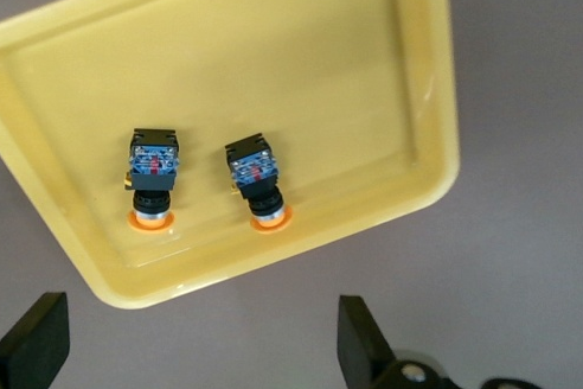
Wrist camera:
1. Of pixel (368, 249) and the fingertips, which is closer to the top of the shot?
pixel (368, 249)
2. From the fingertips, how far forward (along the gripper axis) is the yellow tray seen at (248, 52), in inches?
7.6
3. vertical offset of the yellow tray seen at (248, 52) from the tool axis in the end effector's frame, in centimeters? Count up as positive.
+10.2
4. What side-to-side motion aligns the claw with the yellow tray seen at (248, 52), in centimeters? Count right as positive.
+2.0
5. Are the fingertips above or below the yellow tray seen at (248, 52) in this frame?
below
